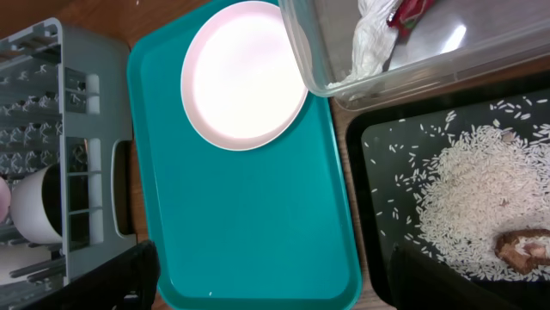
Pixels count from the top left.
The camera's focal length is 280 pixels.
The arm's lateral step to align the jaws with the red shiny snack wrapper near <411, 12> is 12.8 centimeters to the right.
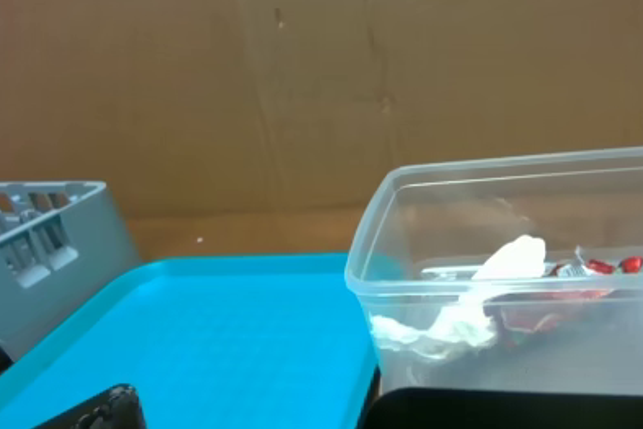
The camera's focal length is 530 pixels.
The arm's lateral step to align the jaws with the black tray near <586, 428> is 10.1 centimeters to the right.
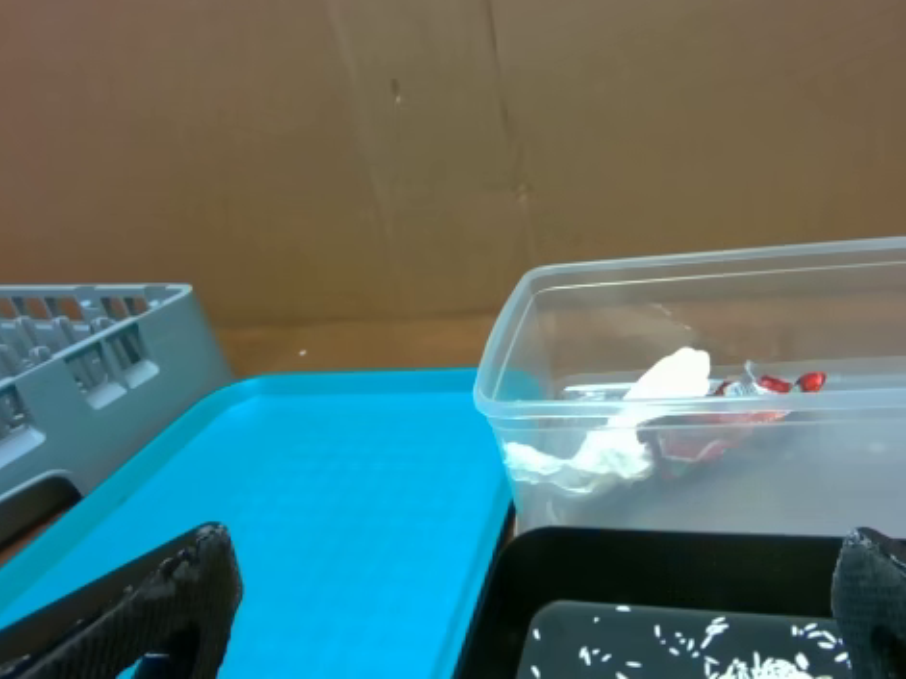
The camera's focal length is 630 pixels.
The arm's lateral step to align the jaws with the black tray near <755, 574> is 10.0 centimeters to the right.
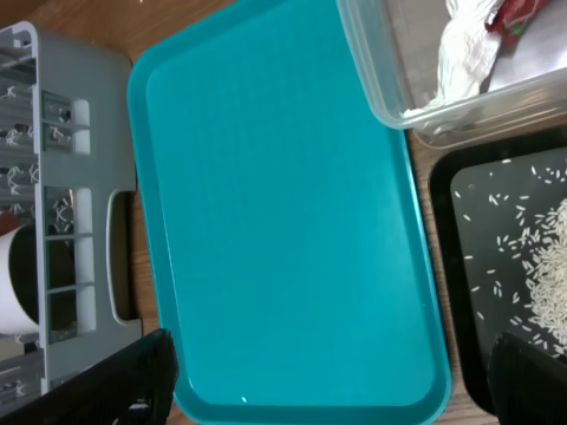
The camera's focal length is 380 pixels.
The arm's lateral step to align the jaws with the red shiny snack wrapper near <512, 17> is 12.1 centimeters to the right.
